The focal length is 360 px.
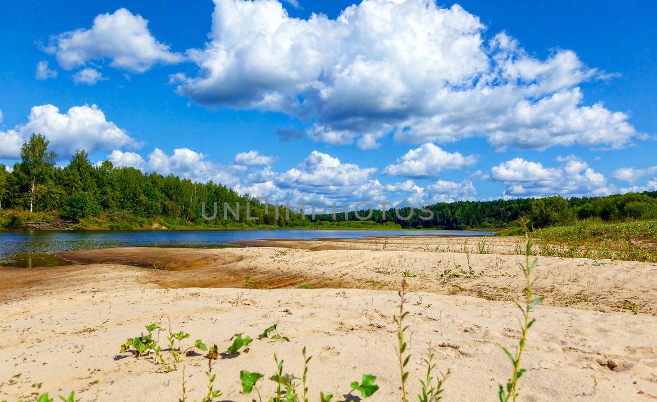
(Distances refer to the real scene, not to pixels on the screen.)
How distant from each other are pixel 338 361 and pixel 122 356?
2.48 meters

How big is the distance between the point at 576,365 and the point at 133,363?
15.1 ft

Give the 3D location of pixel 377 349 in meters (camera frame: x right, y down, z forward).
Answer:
(0.55, 1.69, 4.03)

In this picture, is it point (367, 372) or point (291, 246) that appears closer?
point (367, 372)

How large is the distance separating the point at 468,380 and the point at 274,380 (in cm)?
179

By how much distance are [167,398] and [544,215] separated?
158 feet

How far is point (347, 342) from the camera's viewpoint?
14.0 ft

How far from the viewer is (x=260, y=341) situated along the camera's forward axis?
429 centimetres

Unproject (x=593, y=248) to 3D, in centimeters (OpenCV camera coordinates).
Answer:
(1223, 226, 1698)

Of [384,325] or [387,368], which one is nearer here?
[387,368]

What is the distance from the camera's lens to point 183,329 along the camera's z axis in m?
4.87

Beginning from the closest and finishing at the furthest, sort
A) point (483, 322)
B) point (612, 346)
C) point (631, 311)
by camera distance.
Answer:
point (612, 346), point (483, 322), point (631, 311)

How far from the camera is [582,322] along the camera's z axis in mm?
5400

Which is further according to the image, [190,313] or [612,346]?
[190,313]

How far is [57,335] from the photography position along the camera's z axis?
4994 mm

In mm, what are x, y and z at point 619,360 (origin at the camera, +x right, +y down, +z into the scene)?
(3037, 1678, 3817)

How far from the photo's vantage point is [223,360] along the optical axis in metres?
3.77

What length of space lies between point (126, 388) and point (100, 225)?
82643 millimetres

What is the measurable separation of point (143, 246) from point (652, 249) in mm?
31889

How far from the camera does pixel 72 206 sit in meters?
68.6

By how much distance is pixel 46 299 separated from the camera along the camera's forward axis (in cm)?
814

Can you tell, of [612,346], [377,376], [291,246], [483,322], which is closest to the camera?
[377,376]

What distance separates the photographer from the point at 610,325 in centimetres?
518
